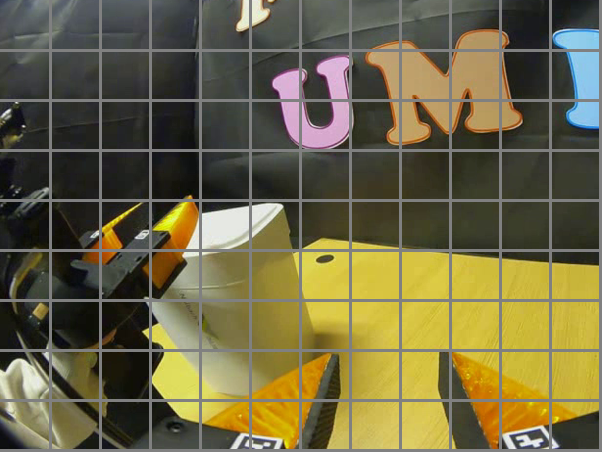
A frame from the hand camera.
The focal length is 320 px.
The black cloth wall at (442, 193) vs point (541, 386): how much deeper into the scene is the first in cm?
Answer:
around 46.0 centimetres
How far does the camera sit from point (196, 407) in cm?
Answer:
around 38.7 centimetres
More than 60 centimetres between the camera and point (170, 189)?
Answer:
yes
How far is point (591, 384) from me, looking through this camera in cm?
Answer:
around 23.4 centimetres
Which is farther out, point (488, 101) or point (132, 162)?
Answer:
point (132, 162)
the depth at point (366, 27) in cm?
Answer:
around 70.8 centimetres
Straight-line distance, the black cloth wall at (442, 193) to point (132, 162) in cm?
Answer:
around 104.4 centimetres
